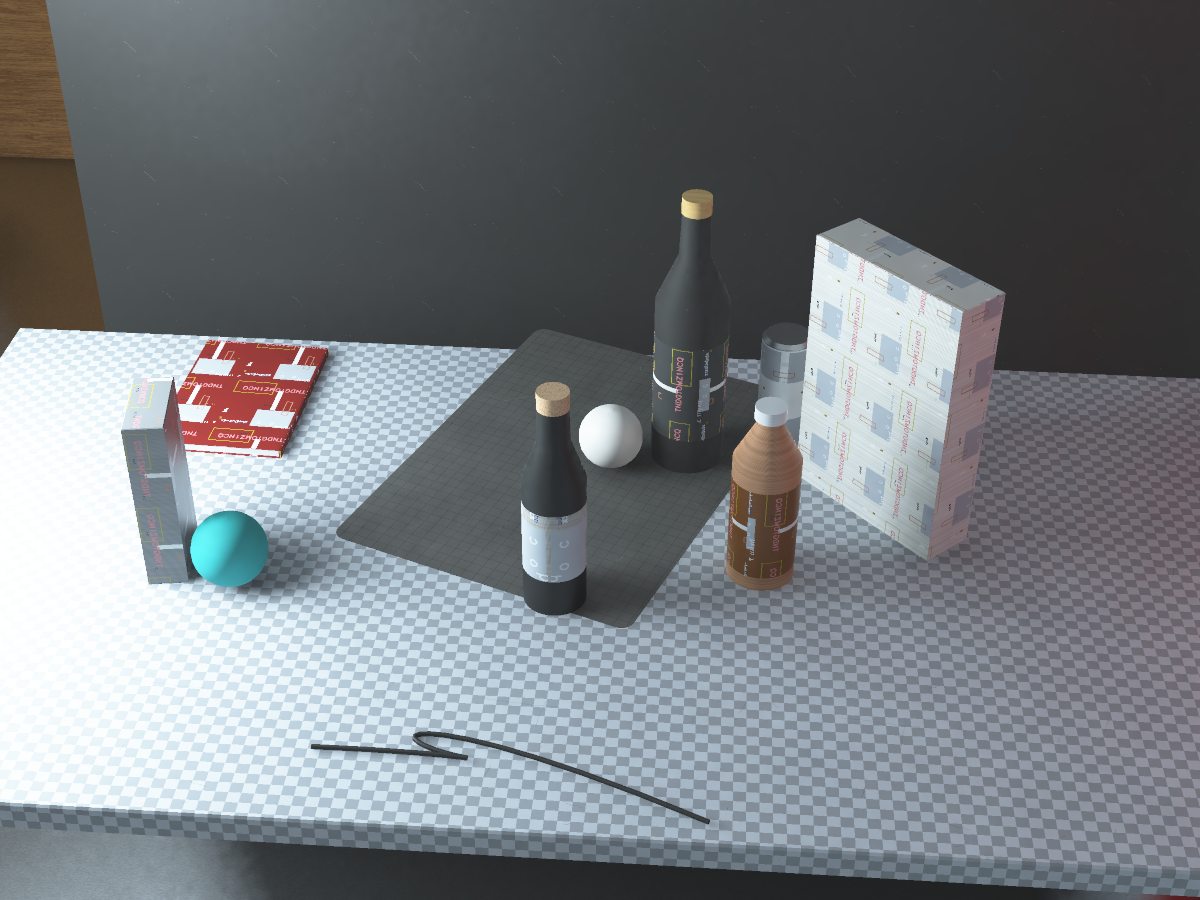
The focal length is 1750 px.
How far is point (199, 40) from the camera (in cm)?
213.6
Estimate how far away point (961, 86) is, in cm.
210.1
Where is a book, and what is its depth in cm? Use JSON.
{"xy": [247, 396], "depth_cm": 192.3}
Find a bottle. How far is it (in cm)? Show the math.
Pixel: (554, 510)
Edges: (521, 499), (586, 499)
Size in pixels = 586 − 521 = 65 px
Real size ≈ 5.8 cm
Depth = focal length × real size / size in pixels = 1750 × 5.8 / 65 = 156.2 cm
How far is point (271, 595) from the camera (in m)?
1.662
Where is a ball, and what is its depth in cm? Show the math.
Pixel: (610, 436)
Edges: (611, 404), (611, 467)
Size in pixels = 467 − 404 = 63 px
Real size ≈ 6.5 cm
Depth = focal length × real size / size in pixels = 1750 × 6.5 / 63 = 180.6 cm
